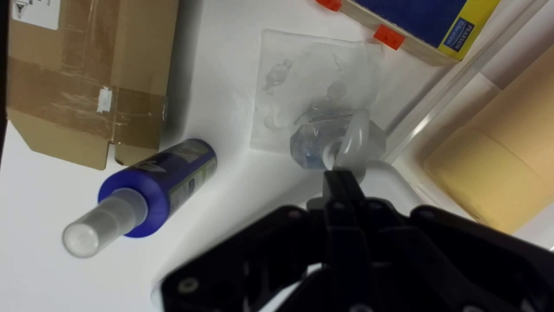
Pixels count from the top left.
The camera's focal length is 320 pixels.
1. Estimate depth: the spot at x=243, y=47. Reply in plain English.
The spot at x=243, y=47 lies at roughly 32.3 centimetres from the camera.
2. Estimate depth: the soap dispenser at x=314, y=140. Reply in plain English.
The soap dispenser at x=314, y=140 lies at roughly 21.6 centimetres from the camera.
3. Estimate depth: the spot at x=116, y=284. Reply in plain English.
The spot at x=116, y=284 lies at roughly 39.7 centimetres from the camera.
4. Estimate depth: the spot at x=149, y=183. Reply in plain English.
The spot at x=149, y=183 lies at roughly 21.6 centimetres from the camera.
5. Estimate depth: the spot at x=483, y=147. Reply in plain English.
The spot at x=483, y=147 lies at roughly 26.9 centimetres from the camera.
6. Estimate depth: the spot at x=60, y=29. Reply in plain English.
The spot at x=60, y=29 lies at roughly 27.9 centimetres from the camera.
